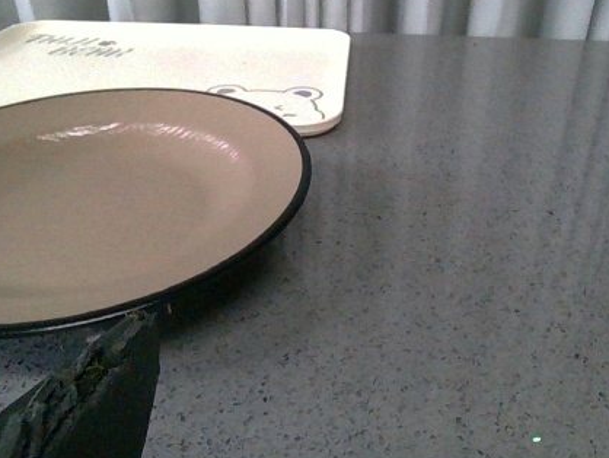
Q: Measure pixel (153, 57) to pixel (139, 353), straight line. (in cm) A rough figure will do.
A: 57 cm
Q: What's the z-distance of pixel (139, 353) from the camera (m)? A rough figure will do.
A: 0.09 m
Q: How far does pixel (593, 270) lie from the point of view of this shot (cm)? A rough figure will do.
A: 30 cm
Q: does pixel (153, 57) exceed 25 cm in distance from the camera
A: yes
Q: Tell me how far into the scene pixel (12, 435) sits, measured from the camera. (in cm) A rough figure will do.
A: 7 cm
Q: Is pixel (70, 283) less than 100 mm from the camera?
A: no
